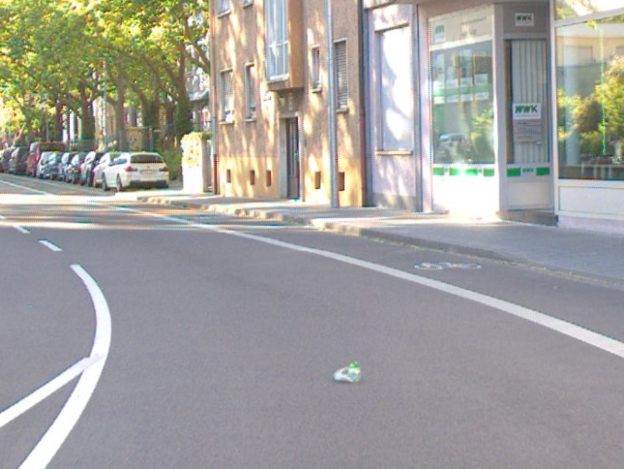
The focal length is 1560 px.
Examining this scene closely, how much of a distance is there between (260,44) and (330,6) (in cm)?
883

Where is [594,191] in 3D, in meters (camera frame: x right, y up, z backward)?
(4.01, 0.58, -21.98)

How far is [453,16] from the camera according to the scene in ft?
89.1

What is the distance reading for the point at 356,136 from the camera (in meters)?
33.1

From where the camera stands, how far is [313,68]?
3621cm

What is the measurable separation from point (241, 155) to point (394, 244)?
23.0 m

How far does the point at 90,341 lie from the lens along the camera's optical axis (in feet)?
38.7

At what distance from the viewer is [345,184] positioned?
33906mm

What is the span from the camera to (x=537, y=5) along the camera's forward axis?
83.0 ft

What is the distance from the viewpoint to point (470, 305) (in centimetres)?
1346

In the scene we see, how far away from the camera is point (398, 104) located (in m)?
30.8

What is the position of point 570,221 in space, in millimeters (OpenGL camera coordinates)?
(3717, 176, -22341)

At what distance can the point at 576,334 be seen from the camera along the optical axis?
37.6ft

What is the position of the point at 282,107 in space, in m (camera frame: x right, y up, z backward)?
(-0.75, 3.05, -39.29)

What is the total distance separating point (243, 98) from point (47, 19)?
3418cm
